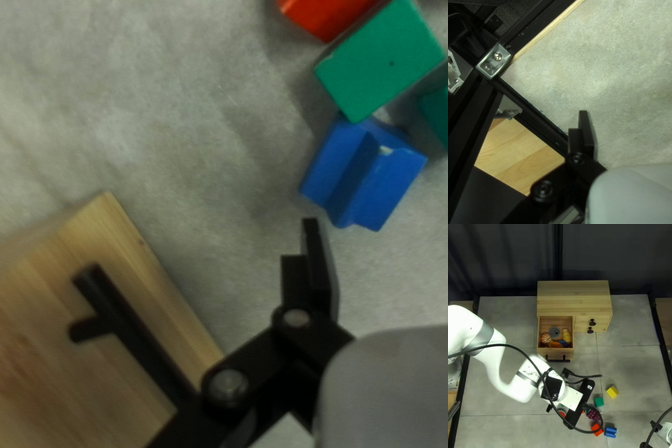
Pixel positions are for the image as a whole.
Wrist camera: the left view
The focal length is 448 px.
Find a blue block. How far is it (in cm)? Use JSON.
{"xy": [365, 178], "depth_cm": 17.9}
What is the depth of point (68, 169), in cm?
25.3
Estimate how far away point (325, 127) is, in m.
0.212
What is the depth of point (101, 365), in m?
0.204
